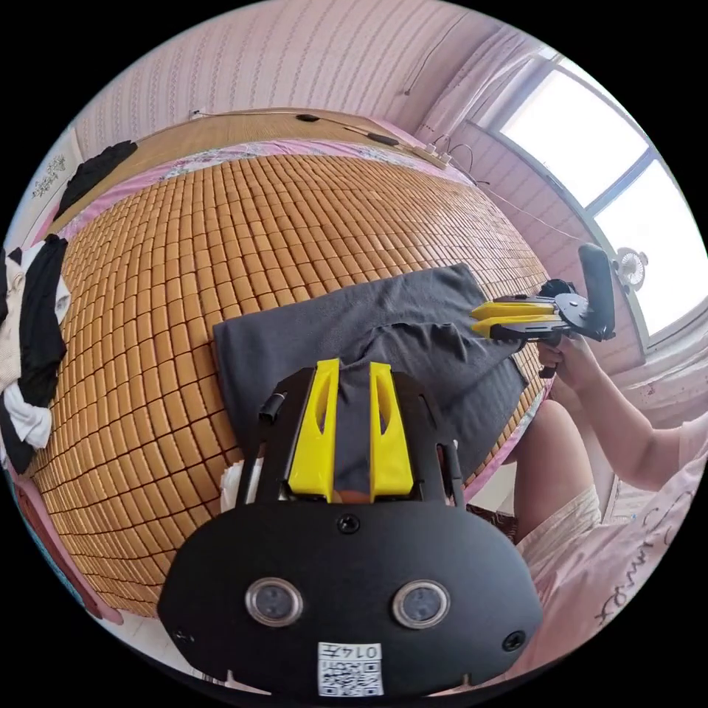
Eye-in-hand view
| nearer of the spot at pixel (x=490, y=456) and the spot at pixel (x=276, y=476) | the spot at pixel (x=276, y=476) |
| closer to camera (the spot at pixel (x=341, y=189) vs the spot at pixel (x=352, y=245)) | the spot at pixel (x=352, y=245) |
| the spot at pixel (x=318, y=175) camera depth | 39 centimetres |
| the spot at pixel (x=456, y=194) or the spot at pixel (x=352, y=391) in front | the spot at pixel (x=352, y=391) |
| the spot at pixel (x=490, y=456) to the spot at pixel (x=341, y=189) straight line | 63 centimetres |
